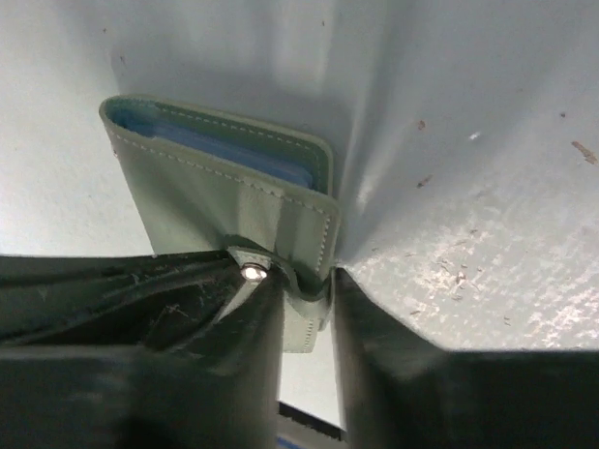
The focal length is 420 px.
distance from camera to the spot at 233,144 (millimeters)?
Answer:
116 millimeters
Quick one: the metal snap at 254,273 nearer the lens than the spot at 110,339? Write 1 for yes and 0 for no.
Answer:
0
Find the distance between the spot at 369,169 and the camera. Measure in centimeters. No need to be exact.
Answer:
11 centimeters
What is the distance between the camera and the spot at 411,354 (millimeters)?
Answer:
73 millimeters
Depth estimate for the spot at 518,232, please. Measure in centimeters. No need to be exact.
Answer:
11 centimeters
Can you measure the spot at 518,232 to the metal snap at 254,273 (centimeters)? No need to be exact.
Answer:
8 centimeters
